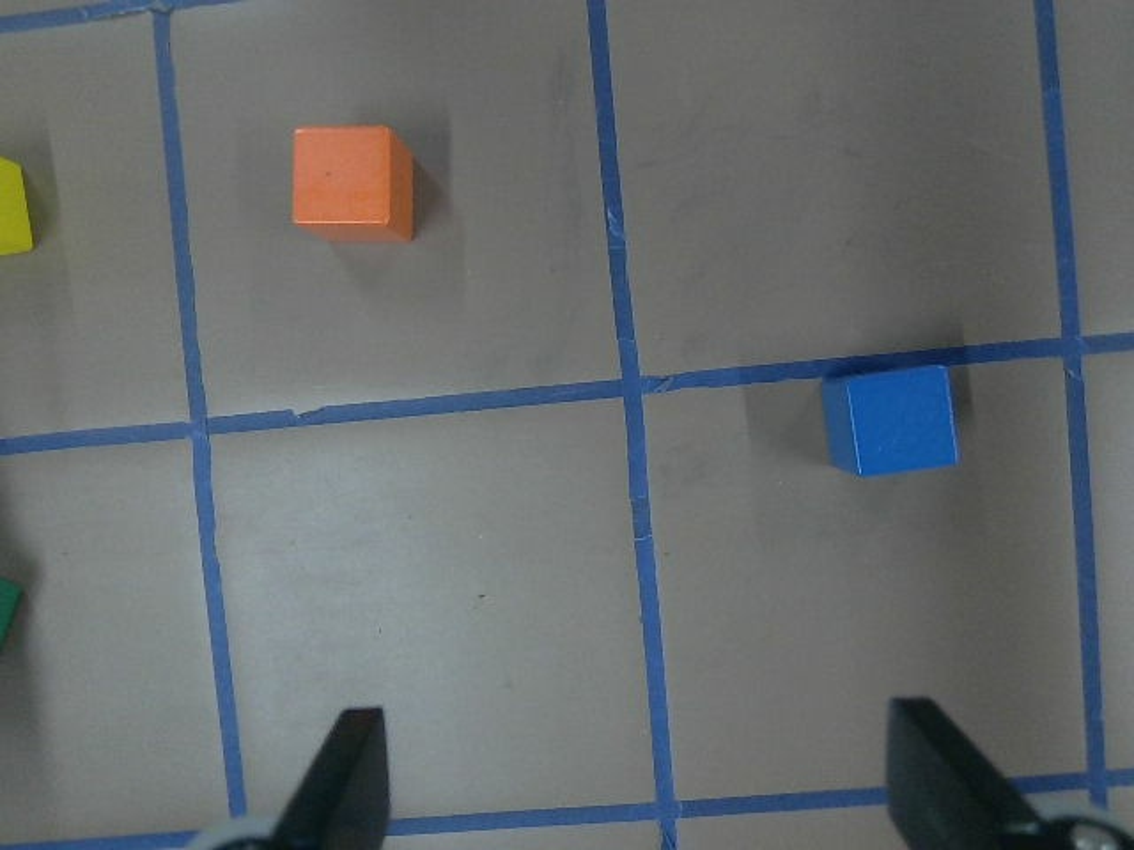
- Before I pick it up, is the blue block located at (892,425) wider than 25 millimeters?
- Yes
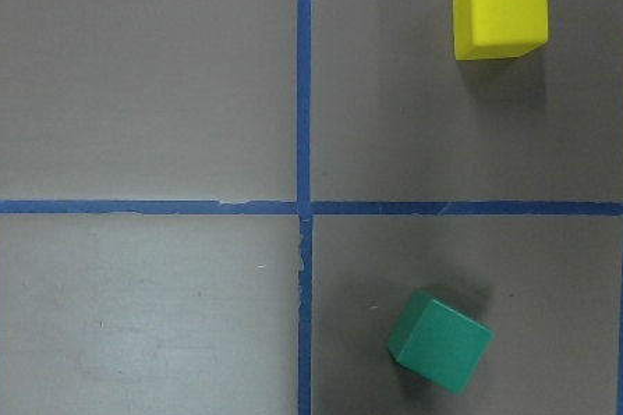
- Before I pick it up, is the green block located at (436,341) wider than 90 millimeters?
- No
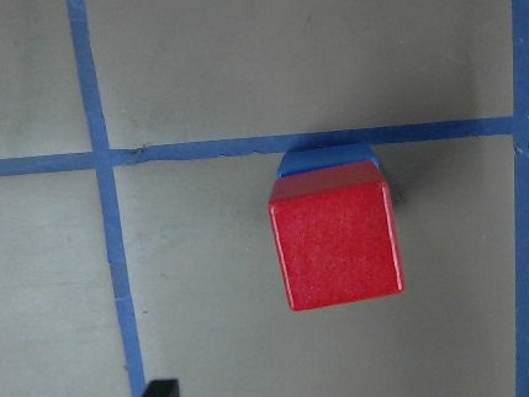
- Before I pick it up, is the red block located at (332,215) wider than 25 millimeters?
- Yes
